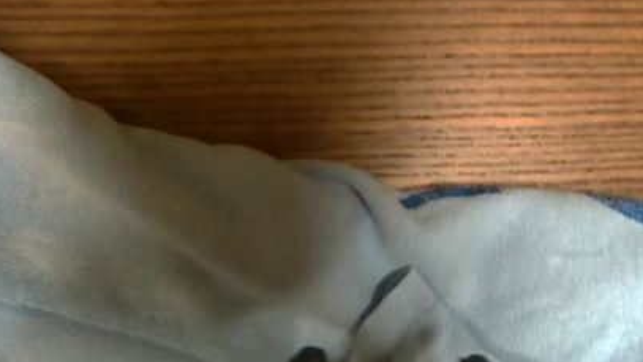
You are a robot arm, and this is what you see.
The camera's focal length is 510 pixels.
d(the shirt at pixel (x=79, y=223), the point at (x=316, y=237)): 2.1 inches
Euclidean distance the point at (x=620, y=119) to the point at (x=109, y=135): 4.7 inches
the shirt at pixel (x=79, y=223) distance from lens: 4.8 inches
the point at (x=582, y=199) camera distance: 4.6 inches
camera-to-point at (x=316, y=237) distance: 4.7 inches
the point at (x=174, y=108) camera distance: 5.0 inches
